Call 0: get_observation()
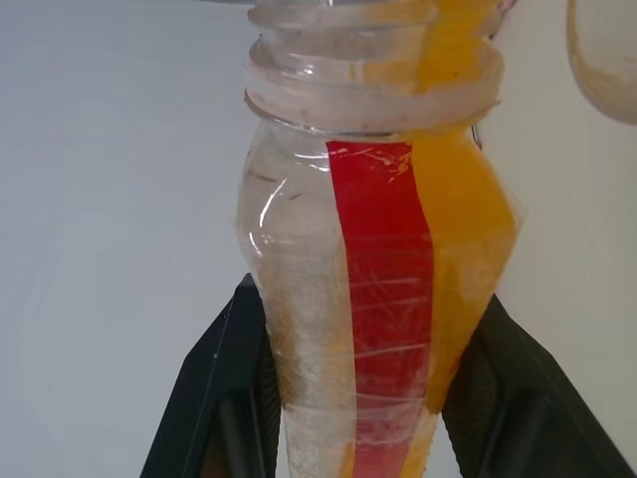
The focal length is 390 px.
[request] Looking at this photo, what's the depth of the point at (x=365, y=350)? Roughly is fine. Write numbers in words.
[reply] six centimetres
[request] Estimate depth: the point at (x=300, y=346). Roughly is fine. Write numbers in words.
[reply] seven centimetres
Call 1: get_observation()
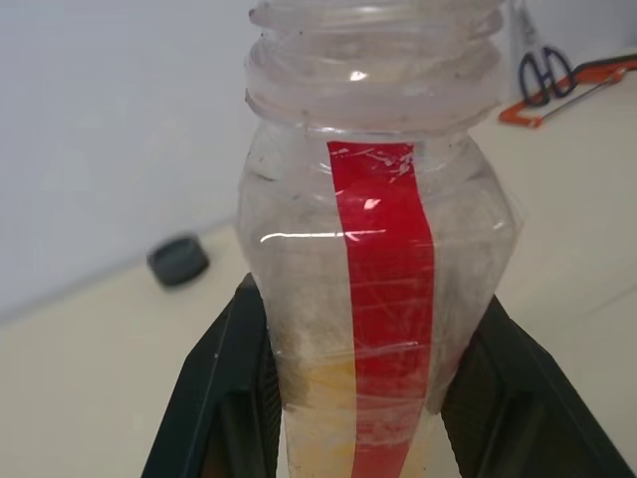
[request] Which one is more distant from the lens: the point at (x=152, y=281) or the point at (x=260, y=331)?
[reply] the point at (x=152, y=281)
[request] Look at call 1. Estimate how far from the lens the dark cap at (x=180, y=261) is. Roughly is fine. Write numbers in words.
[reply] forty-two centimetres
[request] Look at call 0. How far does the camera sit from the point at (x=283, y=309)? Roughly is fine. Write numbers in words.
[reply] six centimetres
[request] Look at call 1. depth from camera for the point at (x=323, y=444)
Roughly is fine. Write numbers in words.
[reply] eight centimetres
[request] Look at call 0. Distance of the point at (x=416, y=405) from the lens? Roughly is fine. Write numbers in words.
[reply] seven centimetres
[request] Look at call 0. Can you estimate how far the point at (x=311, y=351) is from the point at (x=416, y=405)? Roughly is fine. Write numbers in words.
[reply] two centimetres
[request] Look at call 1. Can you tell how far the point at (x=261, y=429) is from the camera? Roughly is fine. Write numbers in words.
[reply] six centimetres
